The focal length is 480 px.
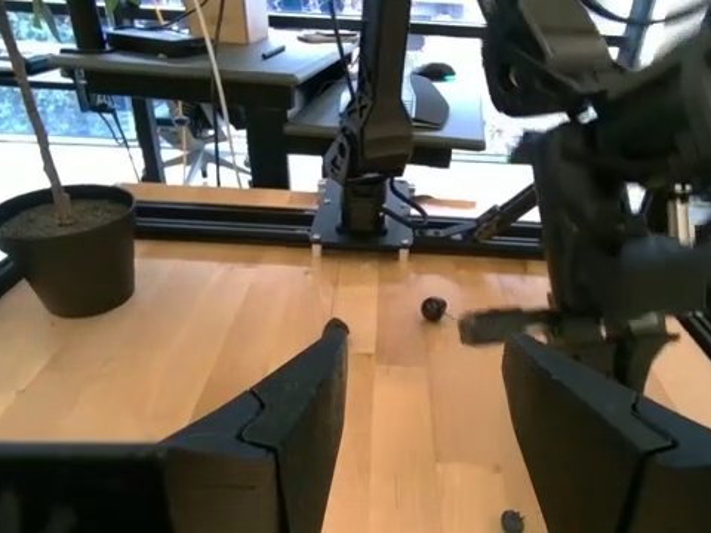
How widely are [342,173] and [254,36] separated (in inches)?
26.70

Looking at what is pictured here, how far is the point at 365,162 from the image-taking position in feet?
1.717

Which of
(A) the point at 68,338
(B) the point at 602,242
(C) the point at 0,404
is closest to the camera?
(B) the point at 602,242

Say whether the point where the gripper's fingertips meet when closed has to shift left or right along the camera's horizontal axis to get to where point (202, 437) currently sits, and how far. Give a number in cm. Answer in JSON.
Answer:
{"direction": "left", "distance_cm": 3.6}

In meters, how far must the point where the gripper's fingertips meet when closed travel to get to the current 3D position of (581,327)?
0.211

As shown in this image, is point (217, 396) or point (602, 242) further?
point (217, 396)

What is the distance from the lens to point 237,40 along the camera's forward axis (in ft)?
3.409

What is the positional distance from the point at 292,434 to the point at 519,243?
0.583 meters

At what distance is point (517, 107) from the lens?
0.308 metres

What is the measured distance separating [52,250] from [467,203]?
21.34 inches

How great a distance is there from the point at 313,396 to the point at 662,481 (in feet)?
0.155

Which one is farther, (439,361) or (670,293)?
(439,361)

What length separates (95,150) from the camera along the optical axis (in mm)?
3154

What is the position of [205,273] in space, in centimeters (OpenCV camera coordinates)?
(-17.1, 0.8, 55.9)

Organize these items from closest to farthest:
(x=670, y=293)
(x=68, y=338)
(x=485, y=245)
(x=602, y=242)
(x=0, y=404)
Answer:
(x=670, y=293) < (x=602, y=242) < (x=0, y=404) < (x=68, y=338) < (x=485, y=245)

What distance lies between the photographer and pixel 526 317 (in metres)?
0.290

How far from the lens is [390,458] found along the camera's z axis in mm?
350

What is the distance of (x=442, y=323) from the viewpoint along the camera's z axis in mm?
487

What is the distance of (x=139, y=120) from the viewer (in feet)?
6.756

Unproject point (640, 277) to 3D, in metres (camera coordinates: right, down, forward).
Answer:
(0.147, 0.006, 0.238)

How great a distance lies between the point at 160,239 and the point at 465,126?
0.558m

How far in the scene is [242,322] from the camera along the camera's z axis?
48.4cm

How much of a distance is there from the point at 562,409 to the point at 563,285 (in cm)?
23.2

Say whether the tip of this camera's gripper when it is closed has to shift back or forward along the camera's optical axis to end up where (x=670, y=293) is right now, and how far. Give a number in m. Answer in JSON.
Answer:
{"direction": "forward", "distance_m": 0.129}

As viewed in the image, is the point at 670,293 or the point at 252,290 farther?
the point at 252,290

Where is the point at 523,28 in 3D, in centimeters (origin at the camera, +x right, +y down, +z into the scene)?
(10.8, -15.2, 30.0)

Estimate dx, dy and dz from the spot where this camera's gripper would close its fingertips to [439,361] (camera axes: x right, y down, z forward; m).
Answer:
(0.061, 0.068, 0.330)
